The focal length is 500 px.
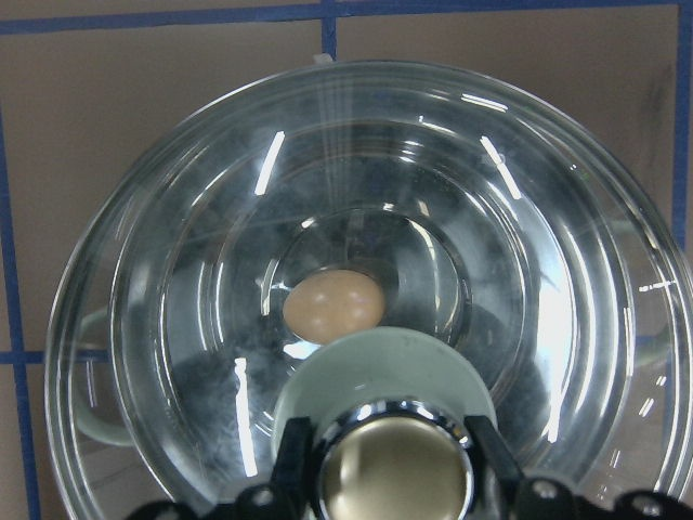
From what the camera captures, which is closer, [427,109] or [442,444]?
[442,444]

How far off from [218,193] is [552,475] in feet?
0.66

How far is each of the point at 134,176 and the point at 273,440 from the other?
4.32 inches

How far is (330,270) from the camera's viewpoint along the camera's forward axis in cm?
28.8

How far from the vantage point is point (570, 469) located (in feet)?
0.76

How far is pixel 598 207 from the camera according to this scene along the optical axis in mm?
206

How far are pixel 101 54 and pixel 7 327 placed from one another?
0.700 feet

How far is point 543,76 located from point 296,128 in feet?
0.68

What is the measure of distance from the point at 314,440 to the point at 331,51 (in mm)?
281

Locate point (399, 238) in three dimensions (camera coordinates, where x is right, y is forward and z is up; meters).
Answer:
(0.026, 0.284, 0.010)

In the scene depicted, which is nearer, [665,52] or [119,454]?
[119,454]

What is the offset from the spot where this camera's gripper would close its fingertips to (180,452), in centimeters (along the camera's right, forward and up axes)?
(-8.8, 6.4, -2.8)

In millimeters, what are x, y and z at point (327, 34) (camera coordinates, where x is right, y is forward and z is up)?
(-18, 345, 153)

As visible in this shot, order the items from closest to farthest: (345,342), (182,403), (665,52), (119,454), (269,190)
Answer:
1. (345,342)
2. (119,454)
3. (182,403)
4. (269,190)
5. (665,52)

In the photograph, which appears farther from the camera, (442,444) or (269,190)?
(269,190)

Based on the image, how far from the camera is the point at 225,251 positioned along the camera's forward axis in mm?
254

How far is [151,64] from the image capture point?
350mm

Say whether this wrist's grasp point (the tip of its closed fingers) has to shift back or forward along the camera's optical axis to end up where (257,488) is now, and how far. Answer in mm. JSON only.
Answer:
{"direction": "back", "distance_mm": 47}

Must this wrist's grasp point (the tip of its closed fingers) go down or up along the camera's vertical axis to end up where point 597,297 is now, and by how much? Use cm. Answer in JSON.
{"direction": "up", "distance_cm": 4.2}

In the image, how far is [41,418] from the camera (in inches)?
15.00

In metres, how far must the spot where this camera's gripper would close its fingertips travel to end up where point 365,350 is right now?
0.03

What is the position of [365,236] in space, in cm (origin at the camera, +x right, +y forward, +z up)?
(0.7, 28.4, 1.1)

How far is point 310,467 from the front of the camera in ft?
0.45

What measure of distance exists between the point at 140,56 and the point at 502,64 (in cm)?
25.2

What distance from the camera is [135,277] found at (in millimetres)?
206

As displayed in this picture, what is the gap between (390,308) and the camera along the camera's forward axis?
0.956 feet

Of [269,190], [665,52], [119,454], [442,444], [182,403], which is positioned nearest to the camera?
[442,444]
